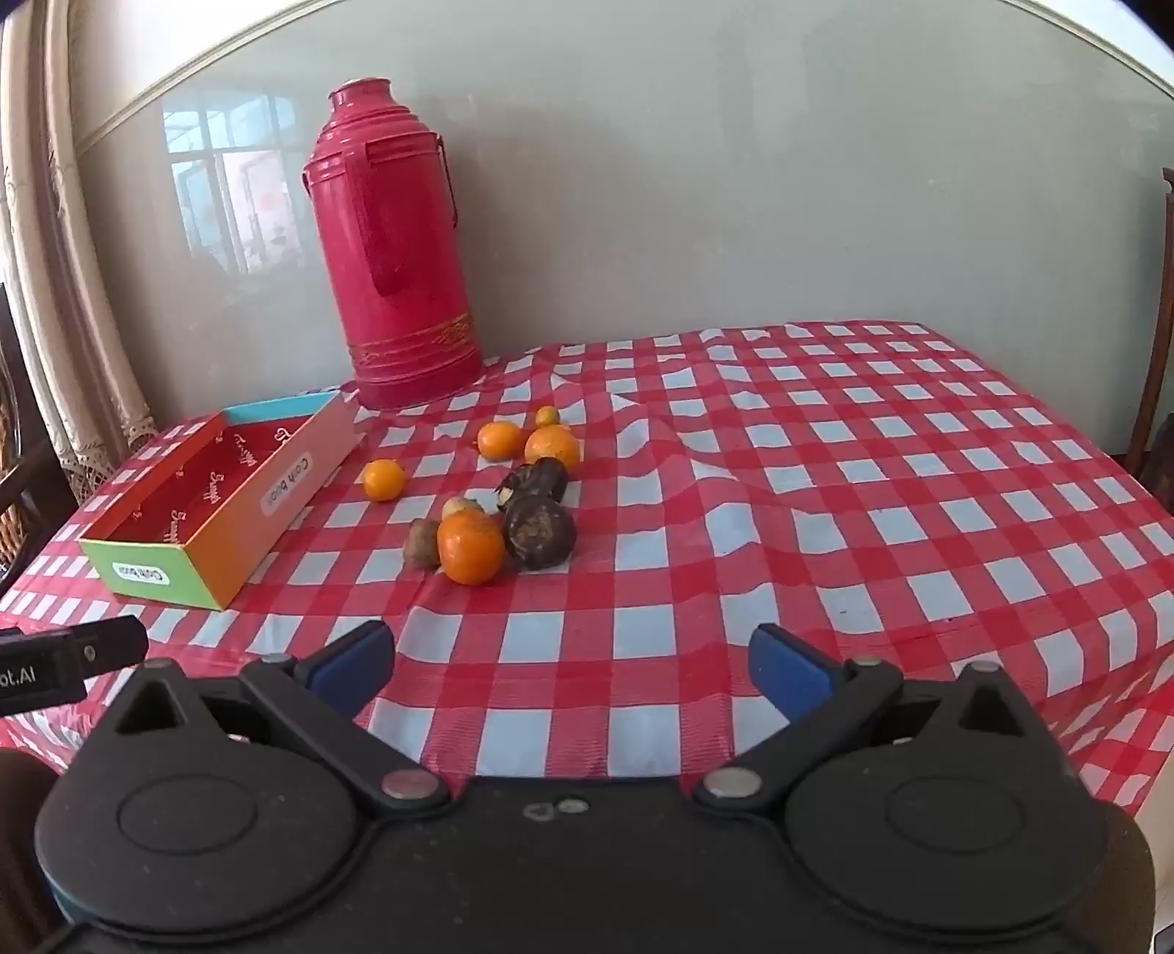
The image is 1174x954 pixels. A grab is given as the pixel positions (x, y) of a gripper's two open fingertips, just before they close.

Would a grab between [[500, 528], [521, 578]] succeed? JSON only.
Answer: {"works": true}

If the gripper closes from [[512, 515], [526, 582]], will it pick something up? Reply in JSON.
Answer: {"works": true}

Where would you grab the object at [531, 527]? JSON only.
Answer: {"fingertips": [[438, 572], [581, 529]]}

